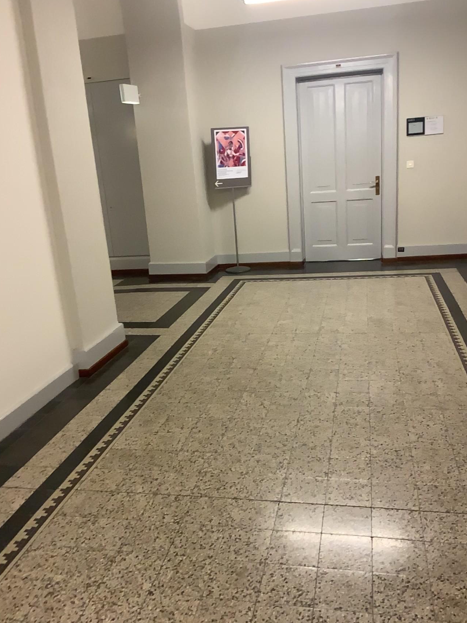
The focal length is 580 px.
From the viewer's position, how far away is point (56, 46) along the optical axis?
400 centimetres

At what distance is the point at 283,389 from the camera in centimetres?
380

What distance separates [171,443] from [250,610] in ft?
4.22

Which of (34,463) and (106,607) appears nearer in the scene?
(106,607)

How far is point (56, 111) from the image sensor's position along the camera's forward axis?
13.2ft

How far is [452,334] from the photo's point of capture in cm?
453

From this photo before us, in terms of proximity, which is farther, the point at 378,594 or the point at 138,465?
the point at 138,465

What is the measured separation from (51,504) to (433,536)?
1.69 meters

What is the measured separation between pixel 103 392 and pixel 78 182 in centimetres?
155

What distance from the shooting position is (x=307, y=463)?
290cm

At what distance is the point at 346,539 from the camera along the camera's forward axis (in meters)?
2.32

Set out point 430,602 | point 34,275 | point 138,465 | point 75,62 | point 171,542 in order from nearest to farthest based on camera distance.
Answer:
point 430,602 < point 171,542 < point 138,465 < point 34,275 < point 75,62

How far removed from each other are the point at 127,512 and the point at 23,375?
146 cm

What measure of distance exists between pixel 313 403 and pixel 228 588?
1598 millimetres

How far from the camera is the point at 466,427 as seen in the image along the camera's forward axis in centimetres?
311

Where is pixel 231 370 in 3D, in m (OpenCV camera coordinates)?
(-0.02, 0.42, 4.17)

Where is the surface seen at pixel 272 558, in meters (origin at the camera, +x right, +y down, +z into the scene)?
(0.15, 0.96, 2.25)

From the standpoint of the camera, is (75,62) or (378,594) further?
(75,62)

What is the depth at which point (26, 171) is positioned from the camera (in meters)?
3.74

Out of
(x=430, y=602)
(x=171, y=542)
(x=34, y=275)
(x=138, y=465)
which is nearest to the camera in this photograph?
(x=430, y=602)

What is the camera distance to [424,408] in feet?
11.1

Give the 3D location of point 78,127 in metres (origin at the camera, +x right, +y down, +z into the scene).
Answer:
(-1.14, -1.35, 4.25)

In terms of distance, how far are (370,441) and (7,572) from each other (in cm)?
182
